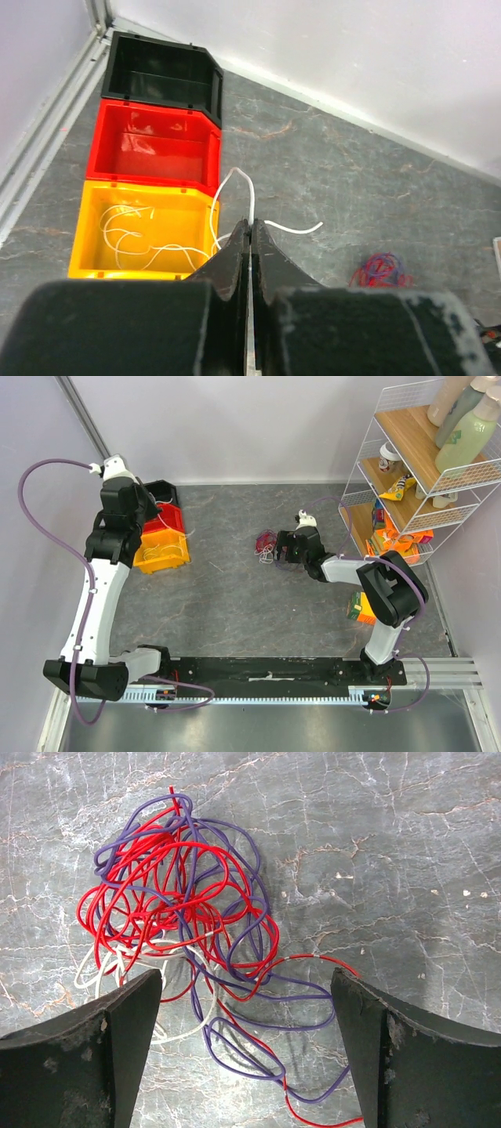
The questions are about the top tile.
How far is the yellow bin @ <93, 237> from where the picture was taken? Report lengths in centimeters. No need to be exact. 41 centimeters.
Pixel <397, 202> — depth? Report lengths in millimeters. 605 millimeters.
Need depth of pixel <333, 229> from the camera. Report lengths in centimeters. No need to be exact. 55 centimeters.
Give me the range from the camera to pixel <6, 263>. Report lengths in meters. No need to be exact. 0.40 meters.
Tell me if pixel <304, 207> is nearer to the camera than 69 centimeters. Yep.
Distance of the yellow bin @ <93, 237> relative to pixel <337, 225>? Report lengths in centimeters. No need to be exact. 39 centimeters.
